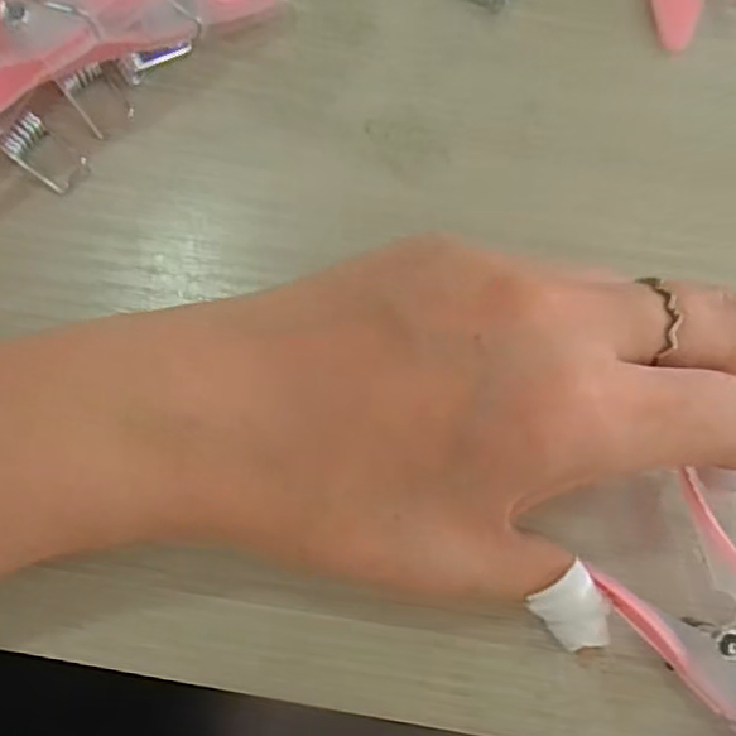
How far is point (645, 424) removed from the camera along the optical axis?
148mm

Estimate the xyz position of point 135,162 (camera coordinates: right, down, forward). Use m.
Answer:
(-0.067, -0.058, 0.224)

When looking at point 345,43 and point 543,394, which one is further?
point 345,43

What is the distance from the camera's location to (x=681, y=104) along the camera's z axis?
0.24 meters

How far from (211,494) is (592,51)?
173 millimetres

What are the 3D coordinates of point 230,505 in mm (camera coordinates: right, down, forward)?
(-28, 28, 152)

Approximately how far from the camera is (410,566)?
16.3 cm

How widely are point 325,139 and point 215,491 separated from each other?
0.393ft

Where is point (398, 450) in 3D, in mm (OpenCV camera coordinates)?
(6, 16, 149)

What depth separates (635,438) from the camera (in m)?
0.15

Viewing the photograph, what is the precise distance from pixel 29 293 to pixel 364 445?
0.12 metres

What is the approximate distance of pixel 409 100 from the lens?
23.5 centimetres

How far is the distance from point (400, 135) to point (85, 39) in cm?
8.8

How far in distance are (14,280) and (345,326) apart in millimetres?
115

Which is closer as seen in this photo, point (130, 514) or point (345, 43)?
point (130, 514)

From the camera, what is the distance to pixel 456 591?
0.17 metres

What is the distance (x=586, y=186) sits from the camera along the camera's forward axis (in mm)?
230

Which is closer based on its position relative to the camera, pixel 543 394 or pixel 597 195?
pixel 543 394

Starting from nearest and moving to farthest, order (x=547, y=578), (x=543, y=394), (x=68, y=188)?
(x=543, y=394) → (x=547, y=578) → (x=68, y=188)

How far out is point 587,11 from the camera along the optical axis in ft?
0.80

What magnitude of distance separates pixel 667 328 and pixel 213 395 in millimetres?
91

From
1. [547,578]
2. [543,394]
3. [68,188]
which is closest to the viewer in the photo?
[543,394]

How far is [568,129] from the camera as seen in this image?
234 mm
